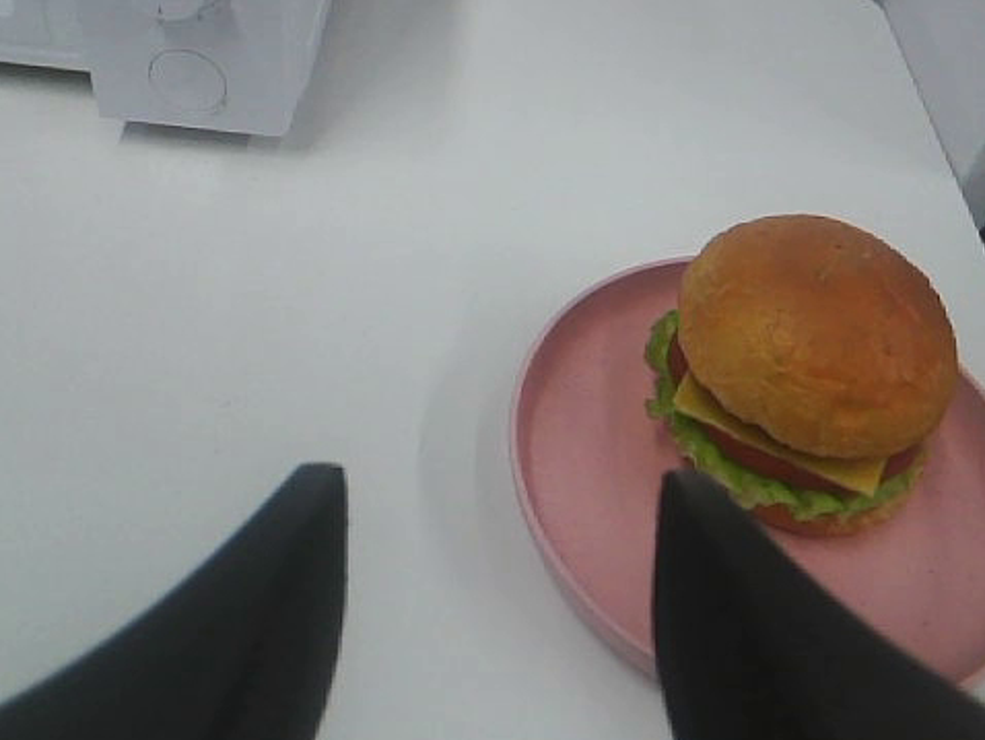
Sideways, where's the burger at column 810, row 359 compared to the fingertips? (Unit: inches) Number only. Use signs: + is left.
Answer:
-4.1
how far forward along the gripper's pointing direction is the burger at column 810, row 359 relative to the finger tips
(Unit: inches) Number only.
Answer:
8.3
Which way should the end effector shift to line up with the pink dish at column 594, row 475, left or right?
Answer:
right
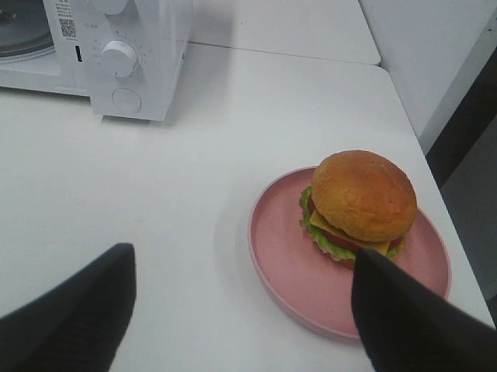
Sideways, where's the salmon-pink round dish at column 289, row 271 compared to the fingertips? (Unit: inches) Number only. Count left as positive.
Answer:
-1.7
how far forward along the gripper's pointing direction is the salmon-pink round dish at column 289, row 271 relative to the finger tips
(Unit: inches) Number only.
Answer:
8.5
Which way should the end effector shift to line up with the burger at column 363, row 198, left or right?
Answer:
right
